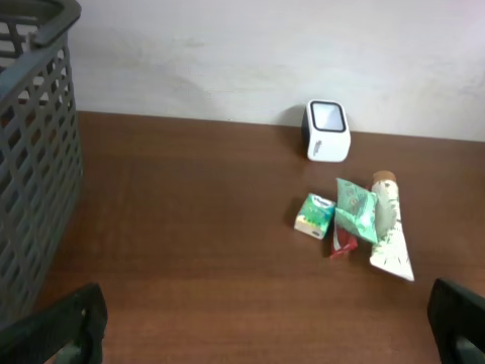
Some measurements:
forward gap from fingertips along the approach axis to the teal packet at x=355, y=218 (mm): 360
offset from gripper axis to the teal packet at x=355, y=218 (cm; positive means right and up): [13.2, -20.1]
